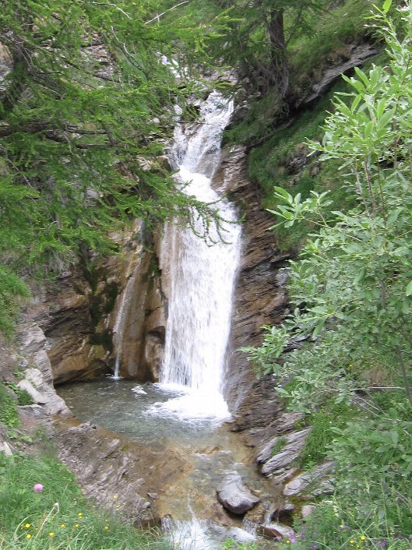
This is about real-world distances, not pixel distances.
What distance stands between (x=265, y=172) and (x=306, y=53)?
3.15 m

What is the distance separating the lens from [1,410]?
24.7ft

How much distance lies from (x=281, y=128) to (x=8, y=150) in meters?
10.2

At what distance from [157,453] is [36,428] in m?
2.58

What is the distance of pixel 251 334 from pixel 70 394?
3776 millimetres

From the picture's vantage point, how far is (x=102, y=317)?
14151 millimetres

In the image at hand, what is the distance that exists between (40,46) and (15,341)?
560 centimetres

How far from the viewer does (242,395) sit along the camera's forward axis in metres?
11.7

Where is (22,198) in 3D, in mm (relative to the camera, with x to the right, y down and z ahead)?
(-1458, -611, 5129)

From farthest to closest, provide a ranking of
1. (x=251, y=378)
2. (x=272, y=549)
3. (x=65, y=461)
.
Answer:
1. (x=251, y=378)
2. (x=65, y=461)
3. (x=272, y=549)

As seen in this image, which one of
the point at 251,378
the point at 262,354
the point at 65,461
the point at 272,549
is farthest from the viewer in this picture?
the point at 251,378

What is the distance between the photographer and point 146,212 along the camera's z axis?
683cm

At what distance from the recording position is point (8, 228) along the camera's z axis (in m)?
6.03

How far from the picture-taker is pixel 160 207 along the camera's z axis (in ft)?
21.3

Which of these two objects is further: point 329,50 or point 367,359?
point 329,50

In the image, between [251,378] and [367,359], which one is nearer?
[367,359]

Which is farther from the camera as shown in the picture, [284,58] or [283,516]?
[284,58]

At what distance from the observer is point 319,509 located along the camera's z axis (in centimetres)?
603

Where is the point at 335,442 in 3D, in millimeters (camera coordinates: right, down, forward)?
(950, 1226, 4871)

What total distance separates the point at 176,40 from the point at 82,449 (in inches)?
229

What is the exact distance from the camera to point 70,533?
18.3 feet

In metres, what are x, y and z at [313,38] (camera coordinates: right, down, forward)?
(2.44, -5.35, 14.41)

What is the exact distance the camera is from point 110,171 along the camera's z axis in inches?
237
